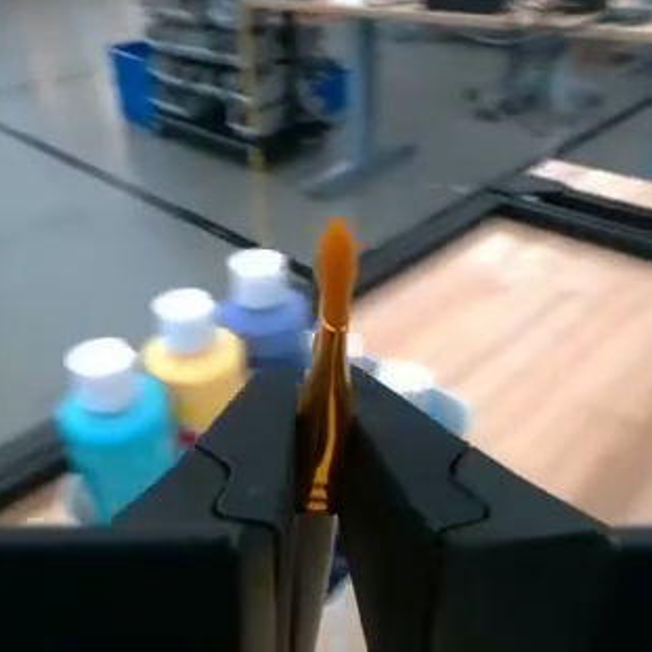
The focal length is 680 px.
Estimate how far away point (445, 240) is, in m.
0.69
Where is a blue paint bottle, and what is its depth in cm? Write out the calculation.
Position in the image: (116, 422)
Opposite edges: (66, 445), (167, 398)
Apparent size = sqrt((167 - 66)^2 + (445 - 398)^2) = 111 px
Actual size: about 4.8 cm
Distance from the camera = focal length * actual size / apparent size = 680 * 4.8 / 111 = 29.4 cm
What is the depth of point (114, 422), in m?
0.29
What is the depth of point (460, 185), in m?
2.87
